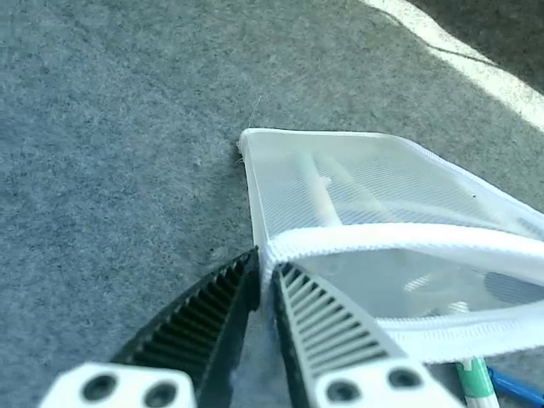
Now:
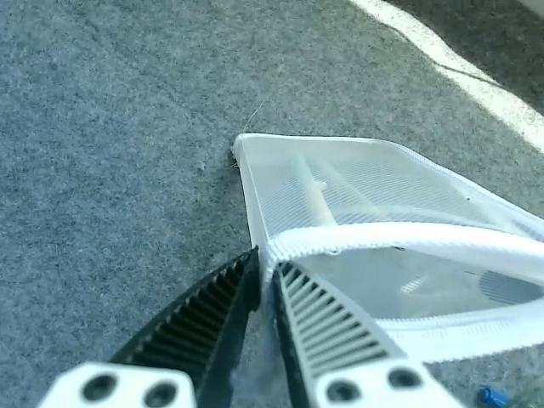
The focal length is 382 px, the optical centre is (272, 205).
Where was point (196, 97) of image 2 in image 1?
[189, 92]
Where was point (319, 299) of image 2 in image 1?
on the gripper
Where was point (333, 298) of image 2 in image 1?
on the gripper
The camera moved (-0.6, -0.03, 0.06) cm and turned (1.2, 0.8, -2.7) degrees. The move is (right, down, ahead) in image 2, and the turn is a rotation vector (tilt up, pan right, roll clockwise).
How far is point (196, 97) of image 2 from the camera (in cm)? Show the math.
Match in image 1: (189, 92)
Lens distortion: small
Without the rotation = (189, 92) rotated by (-1.2, -0.8, 2.7) degrees = (189, 96)
Disparity in x = 189 - 196 = -7 px, too small to triangulate
Estimated depth ≈ 32.4 cm
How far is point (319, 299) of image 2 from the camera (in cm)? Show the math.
Match in image 1: it moves with the camera, so can't triangulate
Estimated depth ≈ 10.7 cm
